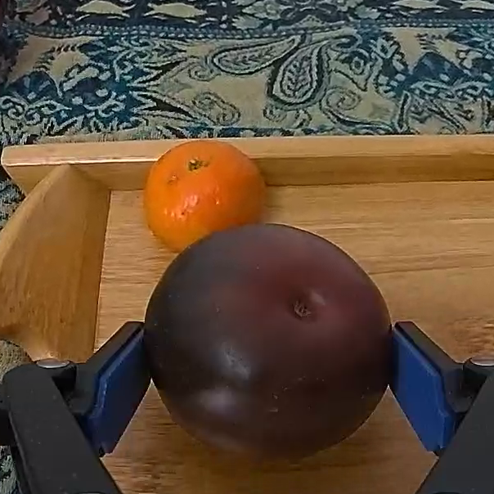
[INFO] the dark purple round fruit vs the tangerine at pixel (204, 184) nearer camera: the dark purple round fruit
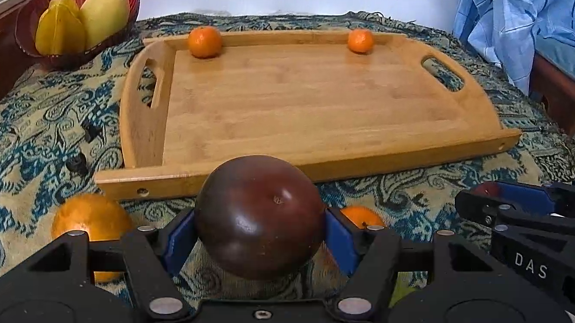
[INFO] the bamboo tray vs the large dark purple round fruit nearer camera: the large dark purple round fruit
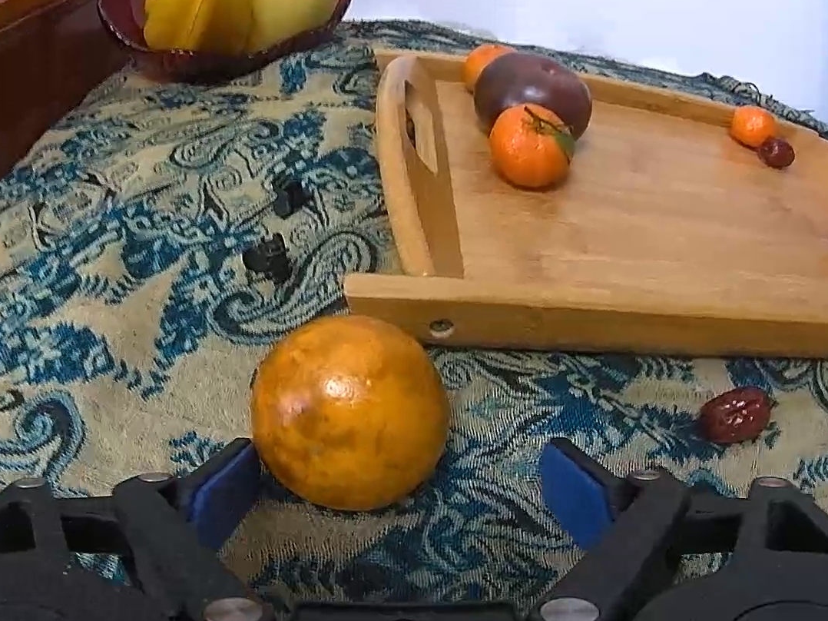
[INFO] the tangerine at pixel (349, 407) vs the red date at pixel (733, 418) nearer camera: the tangerine
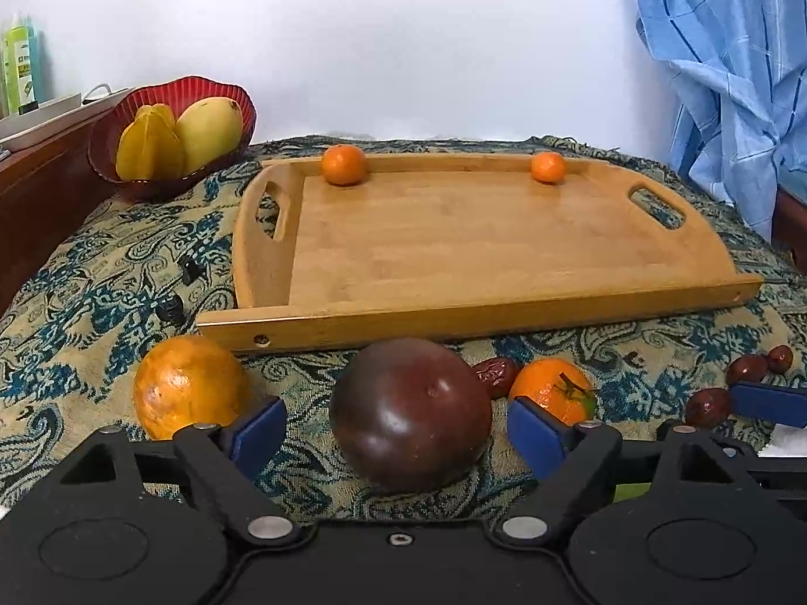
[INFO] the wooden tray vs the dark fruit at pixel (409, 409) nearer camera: the dark fruit
